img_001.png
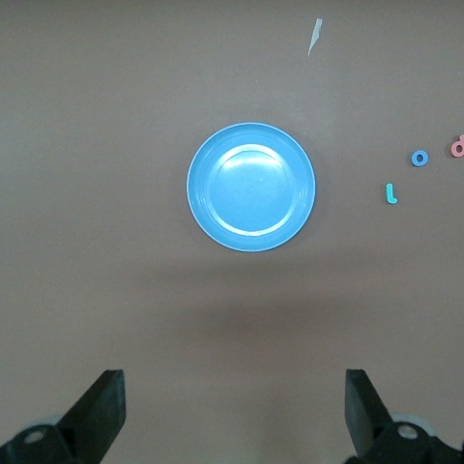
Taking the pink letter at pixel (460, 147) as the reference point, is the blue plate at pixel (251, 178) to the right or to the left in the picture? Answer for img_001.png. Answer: left
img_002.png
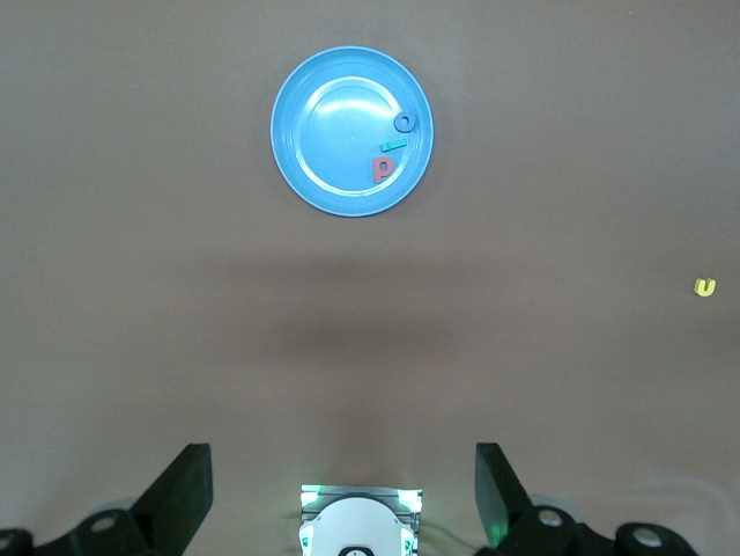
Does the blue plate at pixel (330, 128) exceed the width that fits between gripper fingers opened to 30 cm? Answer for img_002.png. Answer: no
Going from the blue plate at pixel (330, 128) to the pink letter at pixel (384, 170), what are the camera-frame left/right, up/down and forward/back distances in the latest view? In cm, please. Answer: right by 6.8 cm, then down by 5.0 cm, then forward by 1.5 cm
